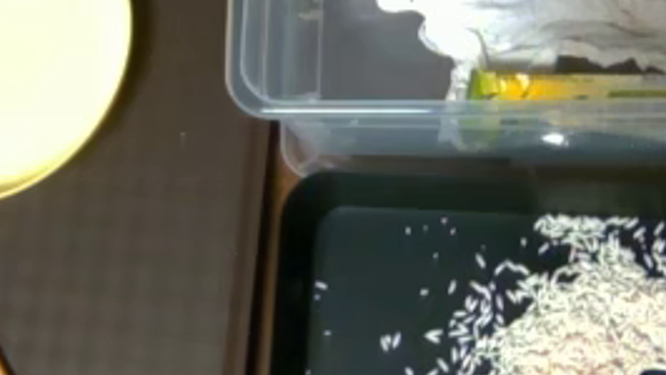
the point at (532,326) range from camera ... 386 millimeters.
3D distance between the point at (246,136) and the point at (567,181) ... 156 millimeters.
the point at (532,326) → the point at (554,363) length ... 18 millimeters.
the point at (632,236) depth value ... 389 millimeters.
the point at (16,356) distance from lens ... 414 millimeters.
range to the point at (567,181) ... 393 millimeters.
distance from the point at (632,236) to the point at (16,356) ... 307 millimeters.
